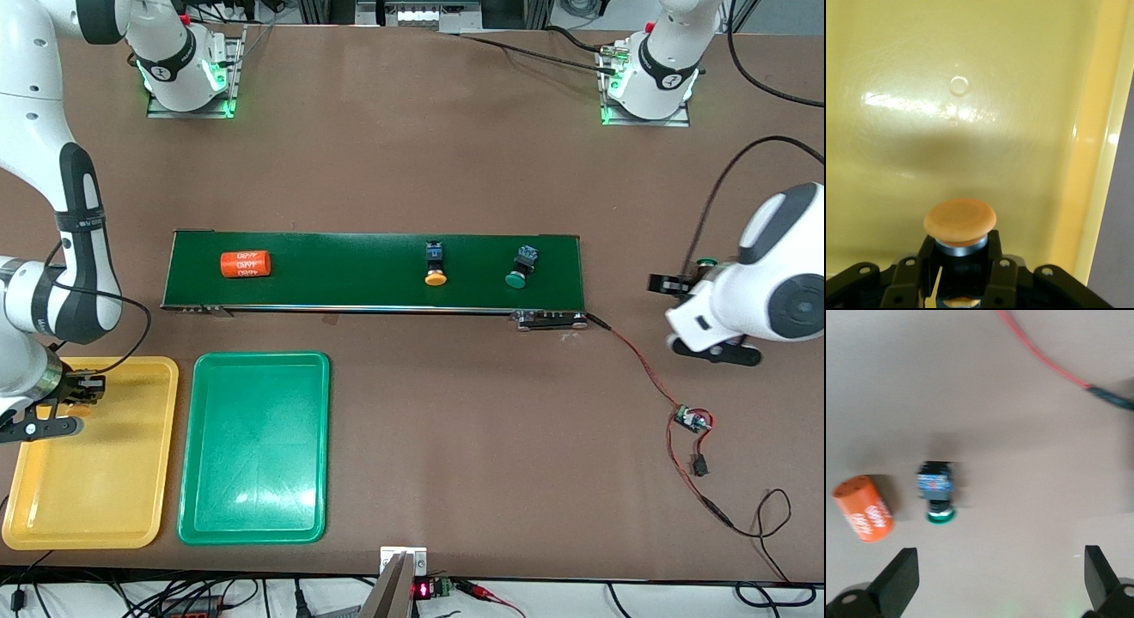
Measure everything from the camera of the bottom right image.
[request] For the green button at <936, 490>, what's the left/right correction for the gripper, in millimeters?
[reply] Probably 92 mm left.
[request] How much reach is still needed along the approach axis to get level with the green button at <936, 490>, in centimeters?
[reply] Around 17.5 cm forward.
